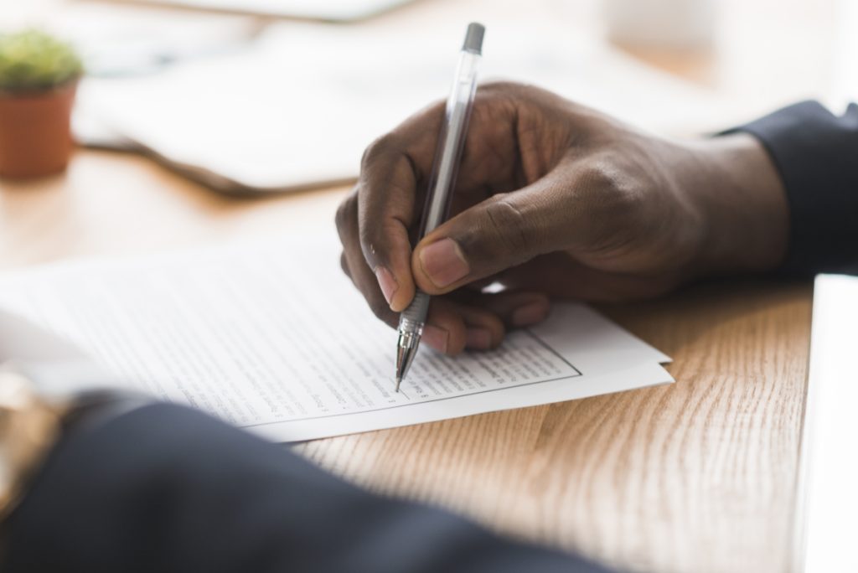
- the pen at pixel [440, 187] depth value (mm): 523
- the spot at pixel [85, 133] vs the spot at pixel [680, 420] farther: spot at pixel [85, 133]
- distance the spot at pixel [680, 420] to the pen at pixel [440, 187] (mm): 126
